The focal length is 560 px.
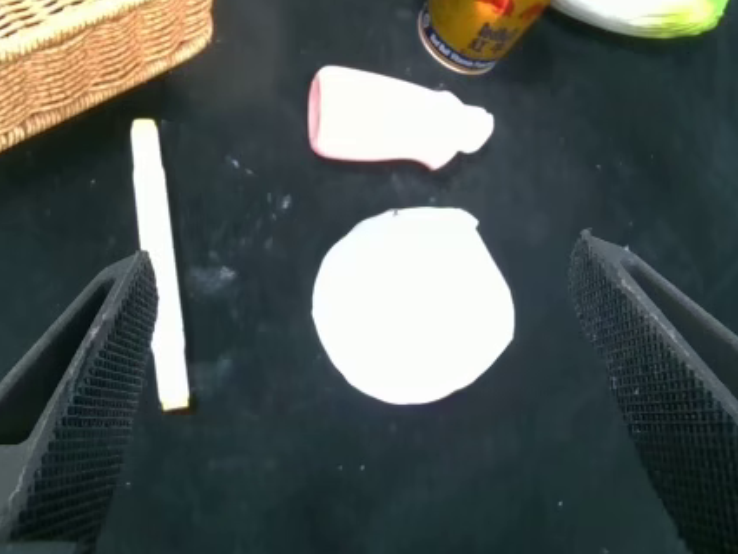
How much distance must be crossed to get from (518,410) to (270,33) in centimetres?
27.4

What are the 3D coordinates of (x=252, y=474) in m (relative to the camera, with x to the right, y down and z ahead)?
(-0.057, 0.096, 0.266)

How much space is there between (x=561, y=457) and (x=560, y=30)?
1.057ft

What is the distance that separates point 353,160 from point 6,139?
189 millimetres

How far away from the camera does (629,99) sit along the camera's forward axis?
0.456 m

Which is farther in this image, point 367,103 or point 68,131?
point 367,103

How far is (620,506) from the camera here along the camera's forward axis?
338mm

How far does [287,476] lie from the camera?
0.892 ft

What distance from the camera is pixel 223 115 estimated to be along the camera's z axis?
1.048ft

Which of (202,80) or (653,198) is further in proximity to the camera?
(653,198)

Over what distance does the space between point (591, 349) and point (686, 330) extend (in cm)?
28.3

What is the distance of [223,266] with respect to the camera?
293 millimetres

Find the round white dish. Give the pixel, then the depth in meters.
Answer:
(412,304), 0.290 meters

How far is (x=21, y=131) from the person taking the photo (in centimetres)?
26.8

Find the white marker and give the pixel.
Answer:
(158, 257)

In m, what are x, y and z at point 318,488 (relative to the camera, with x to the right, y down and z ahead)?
(-0.025, 0.105, 0.276)

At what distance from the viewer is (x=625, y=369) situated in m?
0.106

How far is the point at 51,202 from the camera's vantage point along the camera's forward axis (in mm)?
269

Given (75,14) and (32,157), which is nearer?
(75,14)
